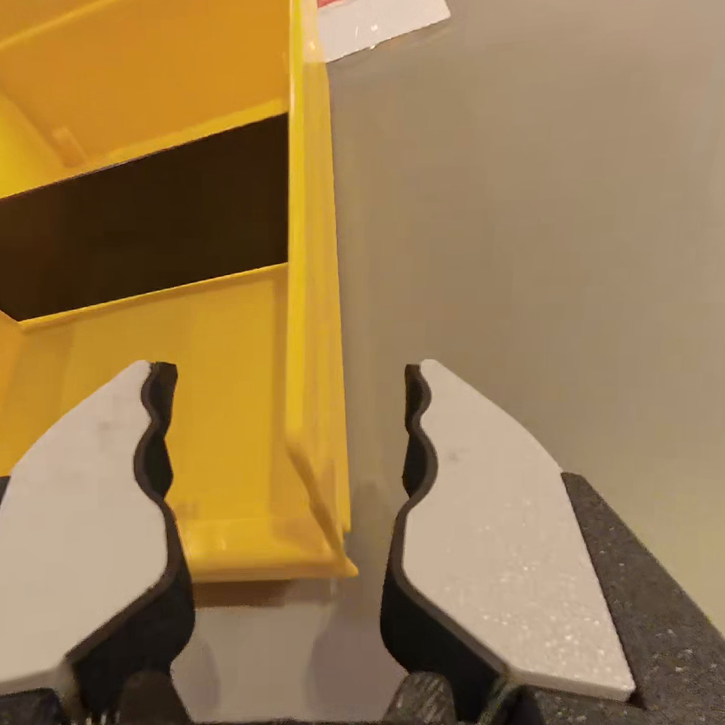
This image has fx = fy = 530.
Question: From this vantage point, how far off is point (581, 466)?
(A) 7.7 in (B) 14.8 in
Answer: A

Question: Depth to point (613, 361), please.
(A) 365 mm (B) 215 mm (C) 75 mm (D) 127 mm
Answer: B

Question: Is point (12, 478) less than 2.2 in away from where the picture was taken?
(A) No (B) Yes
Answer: A

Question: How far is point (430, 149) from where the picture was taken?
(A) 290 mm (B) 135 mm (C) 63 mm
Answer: A

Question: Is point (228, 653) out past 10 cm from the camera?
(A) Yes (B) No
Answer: A

